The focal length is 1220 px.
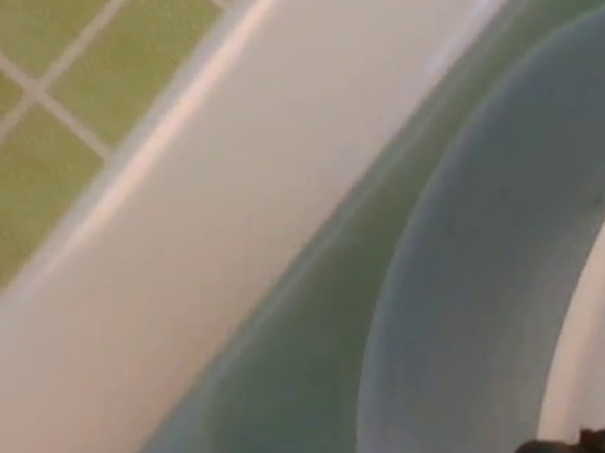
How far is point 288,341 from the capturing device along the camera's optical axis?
0.855 ft

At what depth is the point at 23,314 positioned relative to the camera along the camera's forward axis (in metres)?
0.11

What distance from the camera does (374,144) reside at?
11.0 cm

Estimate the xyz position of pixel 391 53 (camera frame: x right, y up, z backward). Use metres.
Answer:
(0.008, 0.015, -0.109)

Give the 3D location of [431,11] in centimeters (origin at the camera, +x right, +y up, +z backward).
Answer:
(1.1, 1.9, -10.9)

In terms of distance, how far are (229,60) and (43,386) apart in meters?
0.03

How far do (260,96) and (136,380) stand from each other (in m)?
0.03

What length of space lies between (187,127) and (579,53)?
13.6cm

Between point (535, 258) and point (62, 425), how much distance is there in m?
0.14

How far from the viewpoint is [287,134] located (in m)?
0.11

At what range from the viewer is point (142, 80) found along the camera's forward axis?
0.25m

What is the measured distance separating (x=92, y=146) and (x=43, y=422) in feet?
0.48

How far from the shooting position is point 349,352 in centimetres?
26.0

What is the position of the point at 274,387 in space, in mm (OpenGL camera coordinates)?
(-6, -34, -262)

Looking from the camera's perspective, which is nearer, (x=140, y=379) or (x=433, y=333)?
(x=140, y=379)

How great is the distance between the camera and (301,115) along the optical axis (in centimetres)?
10.9

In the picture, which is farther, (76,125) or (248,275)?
(76,125)

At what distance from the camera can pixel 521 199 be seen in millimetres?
234

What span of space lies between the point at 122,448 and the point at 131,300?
1.4 centimetres

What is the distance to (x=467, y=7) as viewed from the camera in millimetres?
109
